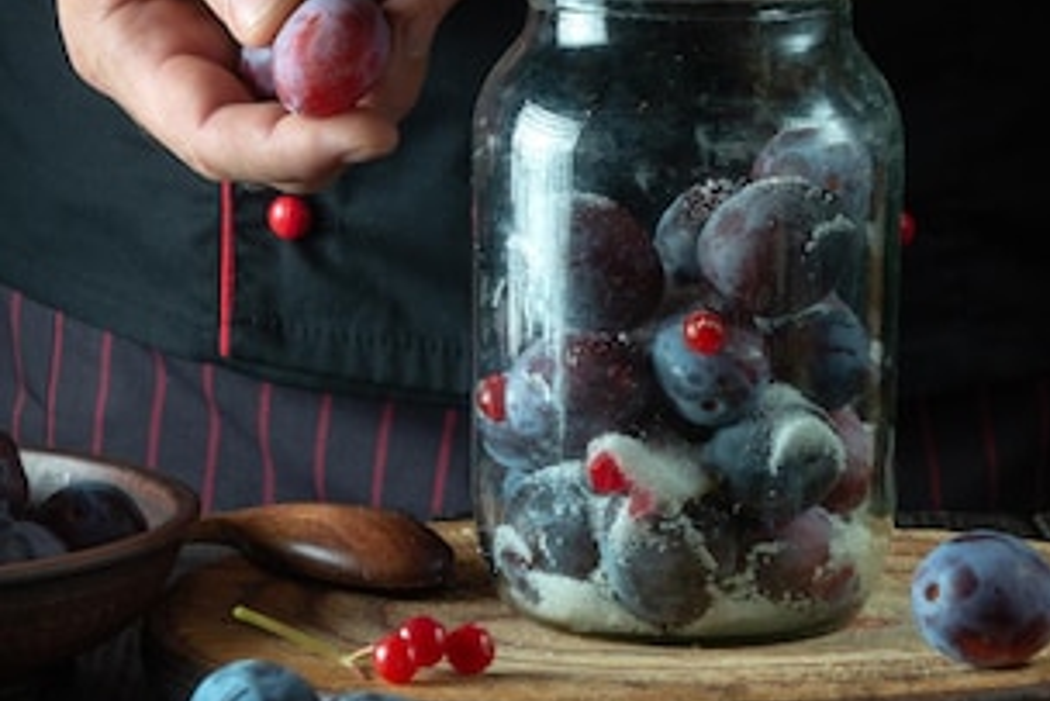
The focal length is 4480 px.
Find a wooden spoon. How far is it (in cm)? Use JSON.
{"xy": [336, 543], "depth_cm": 111.8}
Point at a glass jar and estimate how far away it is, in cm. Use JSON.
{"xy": [682, 295], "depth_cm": 107.8}
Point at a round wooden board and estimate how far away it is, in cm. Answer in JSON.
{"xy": [747, 692], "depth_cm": 102.1}
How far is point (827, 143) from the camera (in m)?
1.113
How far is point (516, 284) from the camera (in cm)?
111.1
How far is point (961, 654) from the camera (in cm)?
104.8
